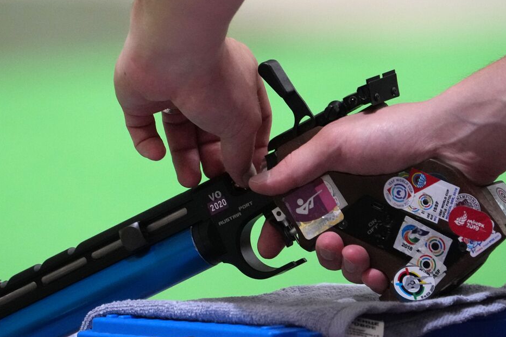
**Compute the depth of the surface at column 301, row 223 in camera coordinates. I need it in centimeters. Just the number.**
75.8

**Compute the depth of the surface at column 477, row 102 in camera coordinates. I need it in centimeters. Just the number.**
71.6

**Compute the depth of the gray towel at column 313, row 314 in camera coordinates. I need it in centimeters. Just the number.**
65.8

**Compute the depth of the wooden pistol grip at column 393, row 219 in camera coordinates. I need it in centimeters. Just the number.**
72.6

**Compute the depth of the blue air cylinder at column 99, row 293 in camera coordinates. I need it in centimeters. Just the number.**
83.0

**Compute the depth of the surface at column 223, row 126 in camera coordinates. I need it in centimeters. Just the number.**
76.0

